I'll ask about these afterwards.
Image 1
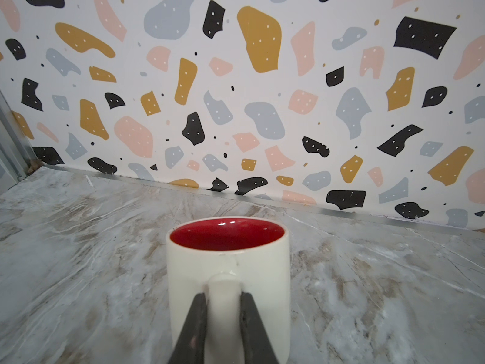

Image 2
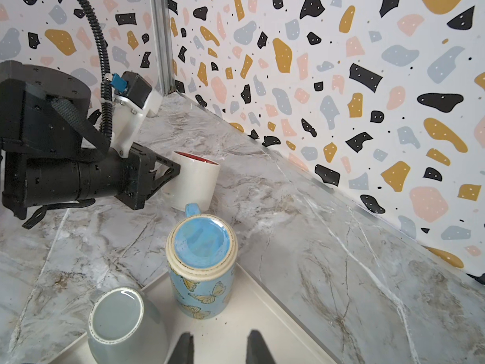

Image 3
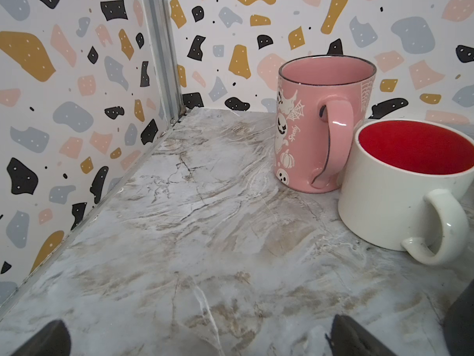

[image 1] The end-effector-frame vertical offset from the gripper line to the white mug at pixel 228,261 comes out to 0.018 m up.
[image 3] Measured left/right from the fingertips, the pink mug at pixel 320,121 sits 0.106 m to the right.
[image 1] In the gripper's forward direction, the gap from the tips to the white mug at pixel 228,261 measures 0.007 m.
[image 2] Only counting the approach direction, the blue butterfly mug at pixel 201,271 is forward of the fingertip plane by 0.155 m.
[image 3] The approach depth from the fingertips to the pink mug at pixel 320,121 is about 0.171 m.
